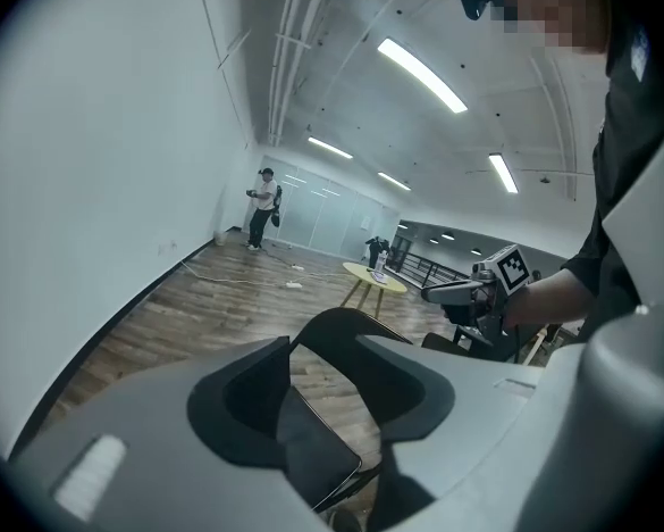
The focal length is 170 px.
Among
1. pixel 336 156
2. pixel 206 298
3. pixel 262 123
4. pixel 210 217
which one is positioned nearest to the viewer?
pixel 206 298

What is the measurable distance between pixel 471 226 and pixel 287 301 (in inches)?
176.98

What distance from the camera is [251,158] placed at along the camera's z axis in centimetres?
350.7

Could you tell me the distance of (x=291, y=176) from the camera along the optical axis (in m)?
4.149

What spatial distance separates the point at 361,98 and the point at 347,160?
6.628ft

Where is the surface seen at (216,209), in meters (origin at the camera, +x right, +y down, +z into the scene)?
(-1.828, -0.878, 2.292)

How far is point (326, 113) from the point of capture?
9.923 ft

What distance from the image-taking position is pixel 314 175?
14.134 feet

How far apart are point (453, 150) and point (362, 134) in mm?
2129

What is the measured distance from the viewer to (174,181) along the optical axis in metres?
0.966

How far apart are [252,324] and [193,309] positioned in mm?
493

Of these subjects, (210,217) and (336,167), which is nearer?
(210,217)

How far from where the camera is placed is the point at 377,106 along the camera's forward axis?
2.399m

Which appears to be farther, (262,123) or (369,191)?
(369,191)

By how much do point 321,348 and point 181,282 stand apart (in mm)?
1621

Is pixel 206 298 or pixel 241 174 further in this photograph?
pixel 241 174

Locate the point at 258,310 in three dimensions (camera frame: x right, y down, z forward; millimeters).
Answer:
(-675, 422, 1483)

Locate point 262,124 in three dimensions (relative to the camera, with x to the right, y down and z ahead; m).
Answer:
(-1.575, -3.288, 3.064)

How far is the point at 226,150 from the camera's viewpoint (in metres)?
1.813

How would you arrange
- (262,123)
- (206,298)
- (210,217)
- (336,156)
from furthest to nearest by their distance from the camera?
(336,156)
(262,123)
(210,217)
(206,298)

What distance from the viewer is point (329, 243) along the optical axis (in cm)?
501.9

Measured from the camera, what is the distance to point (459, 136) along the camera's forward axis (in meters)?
2.275

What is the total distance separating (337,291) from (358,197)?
3325mm
